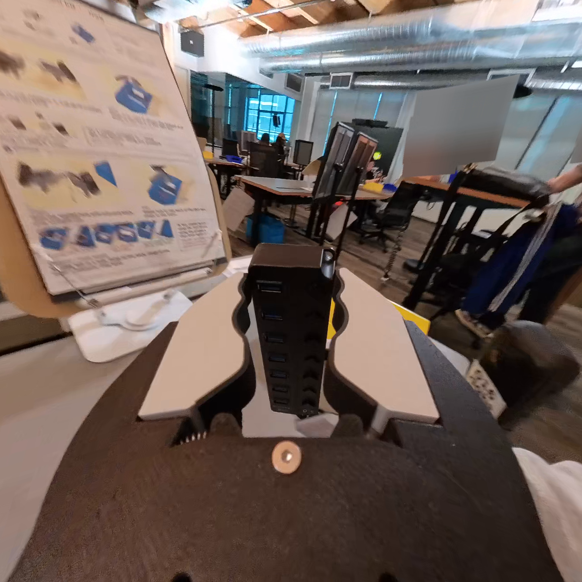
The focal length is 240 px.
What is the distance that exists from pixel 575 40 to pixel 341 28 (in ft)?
10.771

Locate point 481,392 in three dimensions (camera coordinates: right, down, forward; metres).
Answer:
(0.152, 0.081, 0.195)

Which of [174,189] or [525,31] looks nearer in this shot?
[174,189]

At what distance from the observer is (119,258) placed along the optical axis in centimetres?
38.0

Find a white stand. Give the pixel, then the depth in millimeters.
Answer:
[126,321], 511 millimeters

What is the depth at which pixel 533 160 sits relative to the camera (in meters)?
4.785

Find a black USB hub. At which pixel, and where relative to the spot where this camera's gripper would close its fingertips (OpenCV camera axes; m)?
(291, 330), offset (0.002, 0.034, 0.008)

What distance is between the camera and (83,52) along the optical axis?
1.219 feet

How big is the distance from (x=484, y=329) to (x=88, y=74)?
2.477 m

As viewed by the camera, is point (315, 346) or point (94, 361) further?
point (94, 361)

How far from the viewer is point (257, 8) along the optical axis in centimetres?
445.8

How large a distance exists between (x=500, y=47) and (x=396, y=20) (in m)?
1.571

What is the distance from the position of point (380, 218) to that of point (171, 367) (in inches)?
152.67

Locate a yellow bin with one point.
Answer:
(409, 318)

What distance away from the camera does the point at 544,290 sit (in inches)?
73.05

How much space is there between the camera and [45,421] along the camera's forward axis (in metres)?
0.336

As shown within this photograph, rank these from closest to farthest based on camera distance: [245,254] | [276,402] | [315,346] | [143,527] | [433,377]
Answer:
[143,527], [433,377], [315,346], [276,402], [245,254]

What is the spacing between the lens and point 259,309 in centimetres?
14.5

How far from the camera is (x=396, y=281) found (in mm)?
2819

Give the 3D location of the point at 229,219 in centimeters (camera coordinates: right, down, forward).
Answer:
(-71.6, -83.6, 284.7)

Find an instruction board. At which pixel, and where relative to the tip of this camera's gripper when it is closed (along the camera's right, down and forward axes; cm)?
(94, 151), offset (-28.9, -19.8, 21.6)
